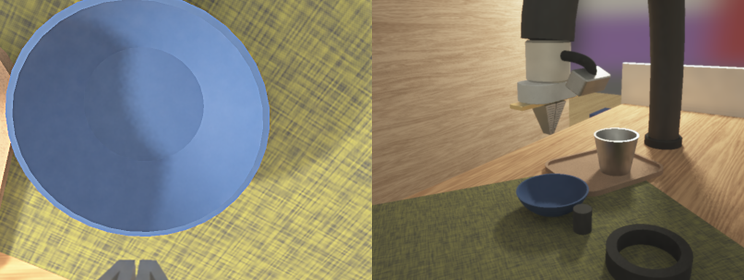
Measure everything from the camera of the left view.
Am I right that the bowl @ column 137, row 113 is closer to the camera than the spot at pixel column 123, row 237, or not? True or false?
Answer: true
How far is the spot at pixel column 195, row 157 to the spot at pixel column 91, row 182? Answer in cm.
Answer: roughly 5.7 cm
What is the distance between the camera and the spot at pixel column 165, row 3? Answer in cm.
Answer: roughly 16.1 cm
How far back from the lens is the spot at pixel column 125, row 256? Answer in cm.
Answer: roughly 25.7 cm
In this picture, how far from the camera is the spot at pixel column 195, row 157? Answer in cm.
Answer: roughly 21.9 cm
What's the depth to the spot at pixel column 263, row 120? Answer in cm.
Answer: roughly 18.3 cm
